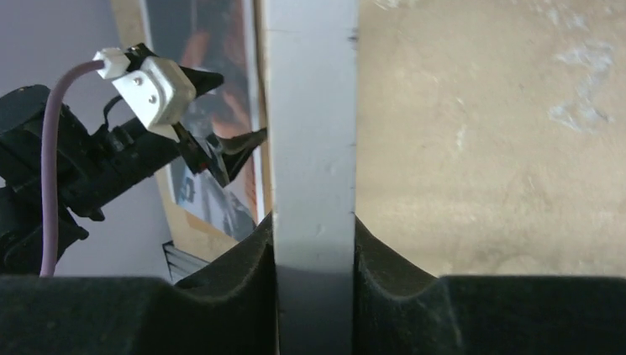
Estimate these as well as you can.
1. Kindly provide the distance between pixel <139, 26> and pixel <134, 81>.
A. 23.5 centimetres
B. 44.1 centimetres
B
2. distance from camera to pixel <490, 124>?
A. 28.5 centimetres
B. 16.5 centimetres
A
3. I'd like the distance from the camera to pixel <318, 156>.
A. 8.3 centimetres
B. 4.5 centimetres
A
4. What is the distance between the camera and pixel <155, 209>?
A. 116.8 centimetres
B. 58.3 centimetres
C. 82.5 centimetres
C
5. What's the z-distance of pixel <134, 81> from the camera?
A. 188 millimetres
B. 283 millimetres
B
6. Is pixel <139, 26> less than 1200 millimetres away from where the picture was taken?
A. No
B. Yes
B
